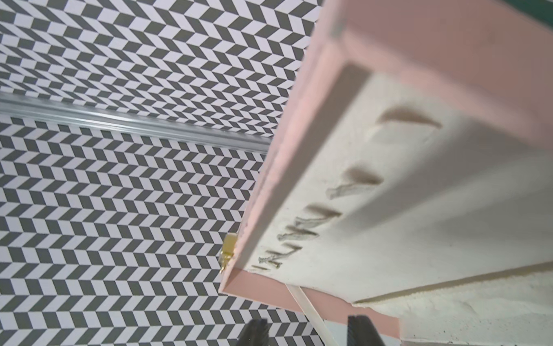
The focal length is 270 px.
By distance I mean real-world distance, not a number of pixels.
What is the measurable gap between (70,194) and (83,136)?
117 mm

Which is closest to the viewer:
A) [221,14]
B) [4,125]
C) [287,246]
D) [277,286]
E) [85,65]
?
[287,246]

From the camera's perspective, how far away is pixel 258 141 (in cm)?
71.0

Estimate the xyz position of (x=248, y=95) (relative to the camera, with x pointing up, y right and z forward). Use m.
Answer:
(0.147, -0.053, 0.559)

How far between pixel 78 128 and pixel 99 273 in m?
0.283

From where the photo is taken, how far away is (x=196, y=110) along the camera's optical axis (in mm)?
617

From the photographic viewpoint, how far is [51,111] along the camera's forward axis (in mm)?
568

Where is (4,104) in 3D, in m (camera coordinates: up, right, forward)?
(0.123, -0.519, 0.543)

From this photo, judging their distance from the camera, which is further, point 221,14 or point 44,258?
point 44,258

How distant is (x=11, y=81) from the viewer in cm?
53.9

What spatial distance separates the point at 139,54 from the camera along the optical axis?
46.1 cm

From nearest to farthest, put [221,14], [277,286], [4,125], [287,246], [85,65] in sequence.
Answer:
[287,246] → [277,286] → [221,14] → [85,65] → [4,125]

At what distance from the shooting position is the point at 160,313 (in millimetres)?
532

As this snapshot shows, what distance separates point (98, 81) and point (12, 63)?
0.131 meters

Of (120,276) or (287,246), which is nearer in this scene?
(287,246)

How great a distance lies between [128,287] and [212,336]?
183 millimetres

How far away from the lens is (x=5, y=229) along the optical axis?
49.8 centimetres

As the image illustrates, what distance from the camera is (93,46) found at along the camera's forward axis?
44.5cm

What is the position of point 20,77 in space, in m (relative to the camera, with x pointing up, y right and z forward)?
(0.166, -0.472, 0.525)

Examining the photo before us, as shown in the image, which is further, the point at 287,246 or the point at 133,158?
the point at 133,158

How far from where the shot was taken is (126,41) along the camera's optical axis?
436 millimetres

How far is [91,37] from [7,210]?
332mm

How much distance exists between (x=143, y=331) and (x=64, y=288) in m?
0.155
